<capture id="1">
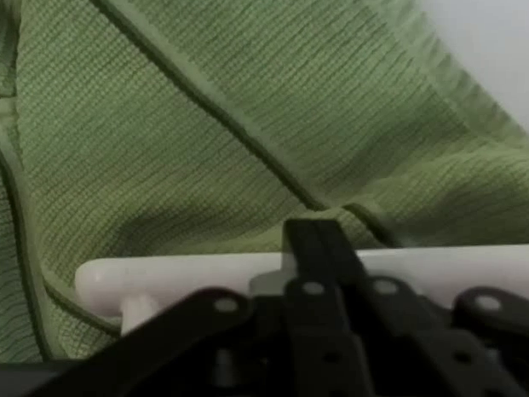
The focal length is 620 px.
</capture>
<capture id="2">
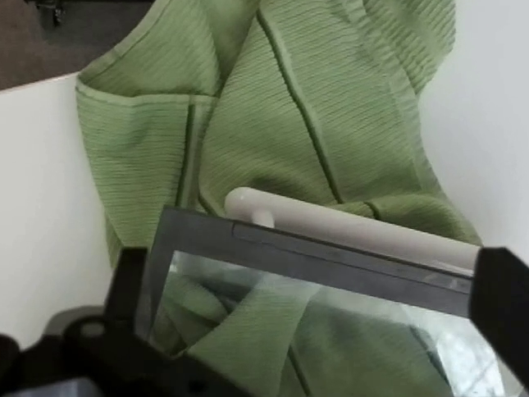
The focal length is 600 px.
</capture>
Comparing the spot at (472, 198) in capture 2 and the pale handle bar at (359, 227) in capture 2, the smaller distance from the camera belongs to the pale handle bar at (359, 227) in capture 2.
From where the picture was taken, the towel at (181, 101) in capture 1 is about 0.209 metres away.
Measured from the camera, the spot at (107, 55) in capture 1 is 0.201 metres away.
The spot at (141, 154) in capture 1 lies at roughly 0.216 metres from the camera.
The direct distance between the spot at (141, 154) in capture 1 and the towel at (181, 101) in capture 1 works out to 0.024 metres.
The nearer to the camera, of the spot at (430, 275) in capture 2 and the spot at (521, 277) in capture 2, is the spot at (521, 277) in capture 2.
